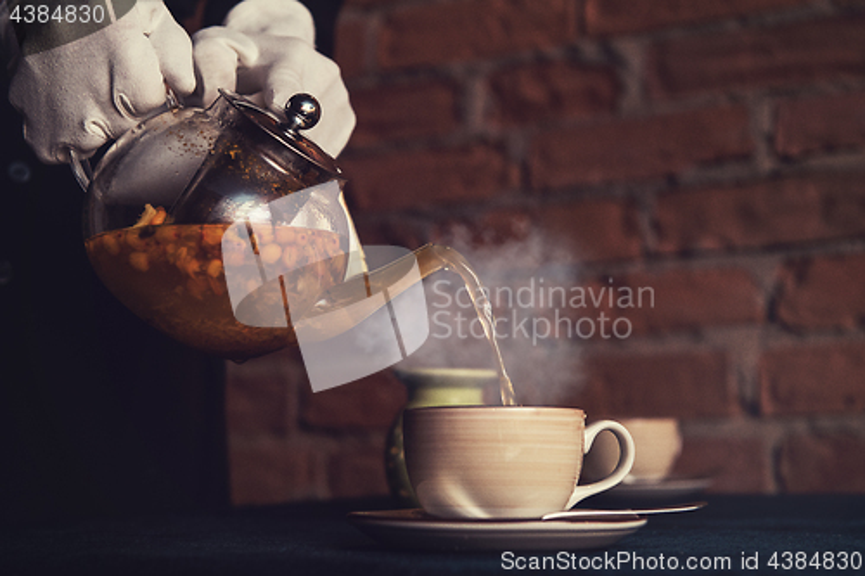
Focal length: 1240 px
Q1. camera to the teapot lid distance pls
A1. Around 28.1 in.

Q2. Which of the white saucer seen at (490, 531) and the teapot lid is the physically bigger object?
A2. The white saucer.

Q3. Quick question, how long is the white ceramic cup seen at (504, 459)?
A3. Around 4.7 in.

